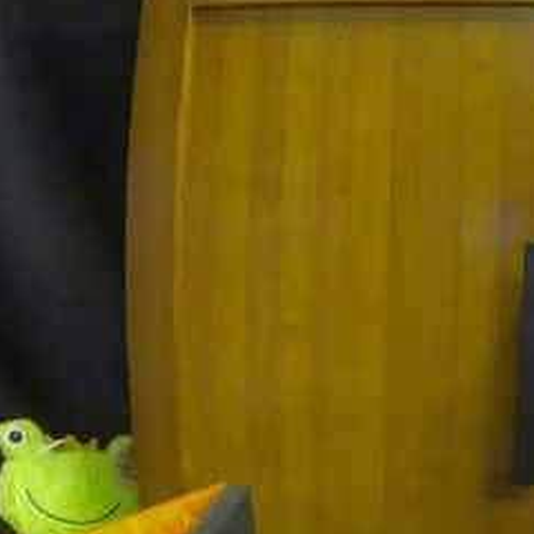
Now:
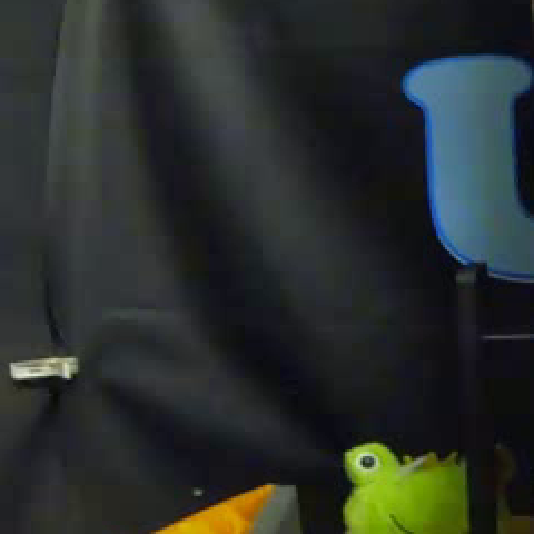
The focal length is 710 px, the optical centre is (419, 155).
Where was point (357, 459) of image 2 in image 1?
[6, 433]
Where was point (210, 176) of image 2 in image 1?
out of view
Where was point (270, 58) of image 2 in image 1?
[21, 37]
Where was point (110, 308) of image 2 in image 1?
out of view
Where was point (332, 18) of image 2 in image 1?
[82, 2]
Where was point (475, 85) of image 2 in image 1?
hidden
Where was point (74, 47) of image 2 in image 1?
out of view
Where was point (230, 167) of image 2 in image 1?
out of view
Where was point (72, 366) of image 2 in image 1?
out of view
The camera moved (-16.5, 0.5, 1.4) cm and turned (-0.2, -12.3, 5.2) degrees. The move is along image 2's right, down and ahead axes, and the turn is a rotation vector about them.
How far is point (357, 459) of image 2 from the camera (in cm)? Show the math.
Same point in image 1: (6, 433)
Lens distortion: too large to triangulate
Depth by eye ~ 55.0 cm
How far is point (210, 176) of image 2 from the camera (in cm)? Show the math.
Same point in image 1: out of view, so can't triangulate
Depth by eye ~ 93.4 cm
